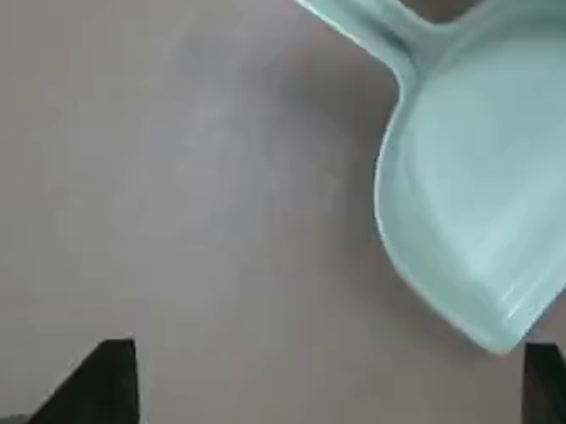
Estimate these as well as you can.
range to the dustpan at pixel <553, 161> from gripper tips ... 27.8 cm.
